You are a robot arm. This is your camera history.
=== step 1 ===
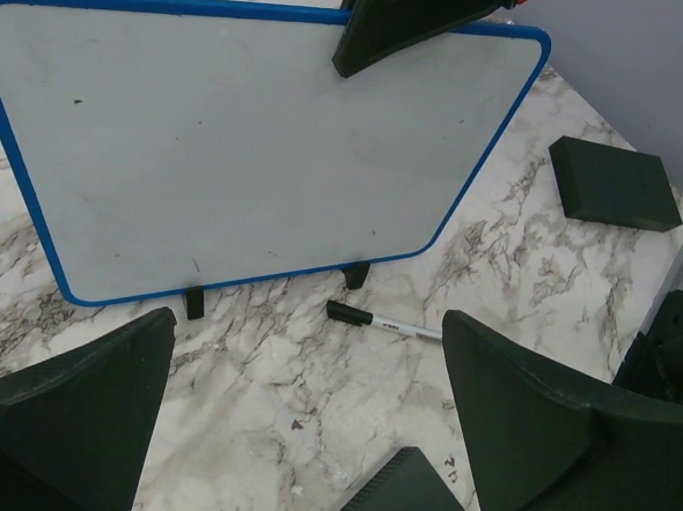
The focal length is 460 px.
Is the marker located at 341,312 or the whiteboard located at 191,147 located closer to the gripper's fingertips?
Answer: the whiteboard
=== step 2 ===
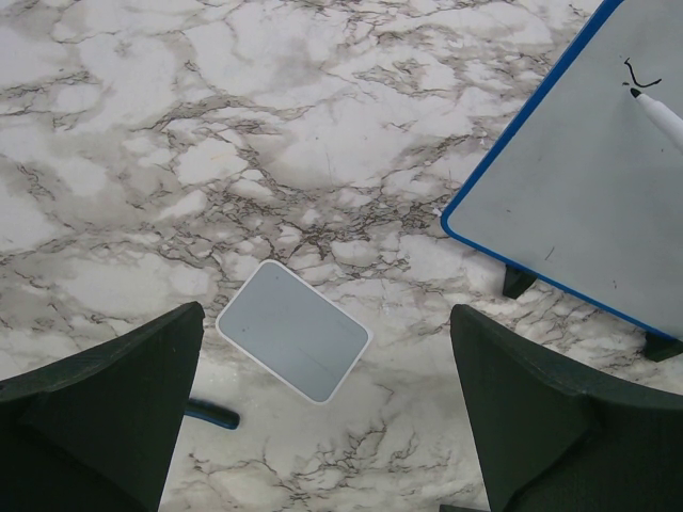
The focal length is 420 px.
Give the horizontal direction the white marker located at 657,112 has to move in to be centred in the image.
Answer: left
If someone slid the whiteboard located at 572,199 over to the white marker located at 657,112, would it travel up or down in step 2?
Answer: up
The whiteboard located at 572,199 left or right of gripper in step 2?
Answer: right
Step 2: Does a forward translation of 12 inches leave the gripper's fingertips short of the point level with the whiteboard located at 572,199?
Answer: nope
